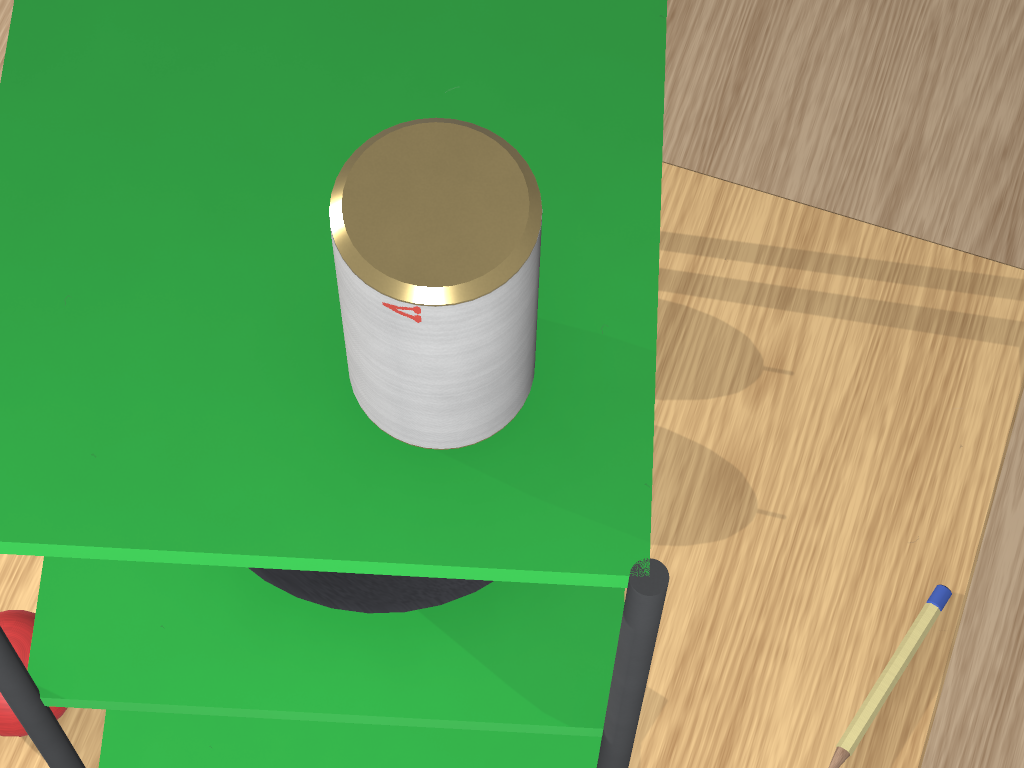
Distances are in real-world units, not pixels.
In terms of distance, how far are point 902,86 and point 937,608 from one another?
1.217m

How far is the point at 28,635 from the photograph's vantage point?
1321 mm

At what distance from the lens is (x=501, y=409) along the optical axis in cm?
79.3

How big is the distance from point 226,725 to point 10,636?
0.216 meters

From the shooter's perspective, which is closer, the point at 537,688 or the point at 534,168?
the point at 534,168

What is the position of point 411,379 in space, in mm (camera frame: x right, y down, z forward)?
(-33, -1, 755)

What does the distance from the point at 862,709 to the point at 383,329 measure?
2.349 feet

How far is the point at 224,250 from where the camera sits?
0.842 m

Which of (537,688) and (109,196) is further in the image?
(537,688)

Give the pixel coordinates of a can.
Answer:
(438, 280)

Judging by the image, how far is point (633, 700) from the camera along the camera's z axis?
35.57 inches

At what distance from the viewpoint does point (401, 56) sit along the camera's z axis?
2.878 ft

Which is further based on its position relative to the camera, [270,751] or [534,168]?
[270,751]

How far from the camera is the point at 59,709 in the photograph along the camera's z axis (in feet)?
4.364

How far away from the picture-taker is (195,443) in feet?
2.660

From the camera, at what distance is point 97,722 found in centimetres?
136.7

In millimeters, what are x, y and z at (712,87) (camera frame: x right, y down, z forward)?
(217, -321, 2503)

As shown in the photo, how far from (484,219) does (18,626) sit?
0.699 m
